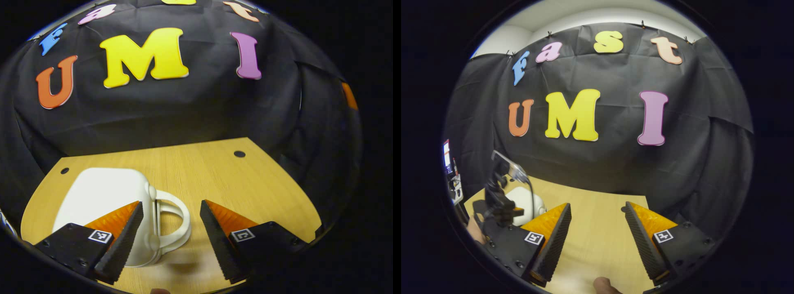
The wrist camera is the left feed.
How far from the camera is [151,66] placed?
37.1 cm

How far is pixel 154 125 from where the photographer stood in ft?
1.675

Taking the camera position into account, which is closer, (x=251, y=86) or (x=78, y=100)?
(x=78, y=100)

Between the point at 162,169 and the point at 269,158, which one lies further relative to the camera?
the point at 269,158

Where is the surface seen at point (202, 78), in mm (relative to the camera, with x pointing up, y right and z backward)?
(300, 35, -441)

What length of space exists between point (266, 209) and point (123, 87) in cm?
68.1

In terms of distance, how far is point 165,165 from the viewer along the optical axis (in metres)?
0.476

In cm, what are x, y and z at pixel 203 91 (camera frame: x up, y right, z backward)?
(24.9, 3.6, -47.5)

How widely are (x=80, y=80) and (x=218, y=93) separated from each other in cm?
59.7

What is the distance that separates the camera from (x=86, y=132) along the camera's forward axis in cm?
42.7

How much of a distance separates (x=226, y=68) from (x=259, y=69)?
177 mm

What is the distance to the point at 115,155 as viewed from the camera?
505 mm

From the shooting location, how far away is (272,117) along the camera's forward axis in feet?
2.033

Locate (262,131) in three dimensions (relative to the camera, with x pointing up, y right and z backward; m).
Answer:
(0.097, 0.379, -0.667)

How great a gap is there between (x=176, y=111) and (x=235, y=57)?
1.242ft

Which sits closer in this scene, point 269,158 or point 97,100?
point 97,100

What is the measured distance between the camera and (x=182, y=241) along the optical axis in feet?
0.681

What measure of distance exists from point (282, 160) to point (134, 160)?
86.6cm

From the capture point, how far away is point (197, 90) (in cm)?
46.6

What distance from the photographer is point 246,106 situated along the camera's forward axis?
1.831ft

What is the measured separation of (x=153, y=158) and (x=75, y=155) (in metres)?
0.453
